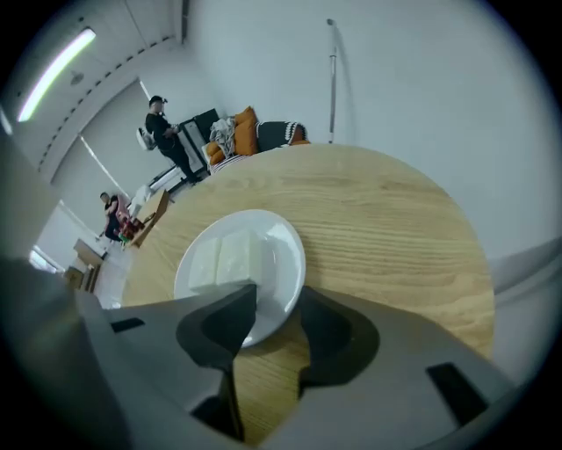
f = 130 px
Question: Camera-to-spot at (352,170) range? A rough figure will do.
Answer: 8 in

Question: Can you tell how far the spot at (217,160) is from the camera? A rough figure will do.
Answer: 56 in

Question: For the log: distance between the spot at (227,134) and the spot at (164,197)? A rough figure will do.
Answer: 44 in

